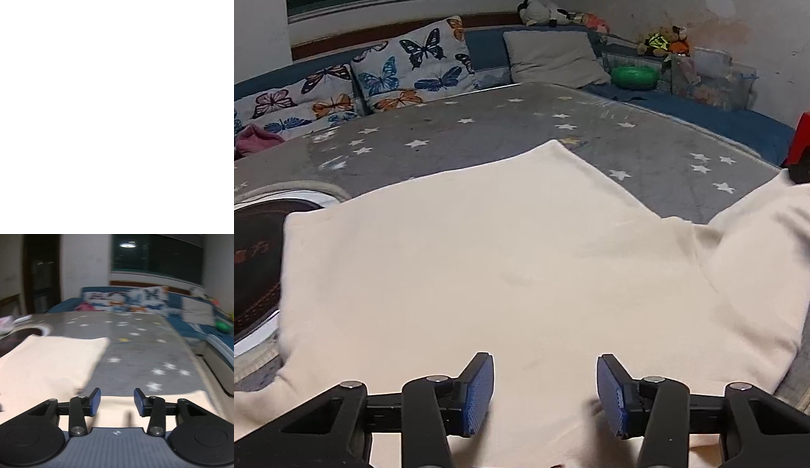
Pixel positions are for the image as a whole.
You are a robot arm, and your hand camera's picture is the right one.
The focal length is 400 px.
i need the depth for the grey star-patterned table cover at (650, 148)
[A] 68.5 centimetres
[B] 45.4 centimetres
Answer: B
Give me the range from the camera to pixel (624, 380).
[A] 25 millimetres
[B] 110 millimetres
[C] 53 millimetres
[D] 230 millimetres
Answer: B
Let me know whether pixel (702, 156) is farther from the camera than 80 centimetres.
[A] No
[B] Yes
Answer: A
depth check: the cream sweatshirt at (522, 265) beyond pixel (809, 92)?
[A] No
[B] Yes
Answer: A
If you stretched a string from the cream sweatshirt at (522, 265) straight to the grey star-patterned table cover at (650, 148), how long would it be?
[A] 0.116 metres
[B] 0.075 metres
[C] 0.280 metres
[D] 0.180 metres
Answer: C
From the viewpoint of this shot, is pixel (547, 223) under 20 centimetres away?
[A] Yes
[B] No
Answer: B
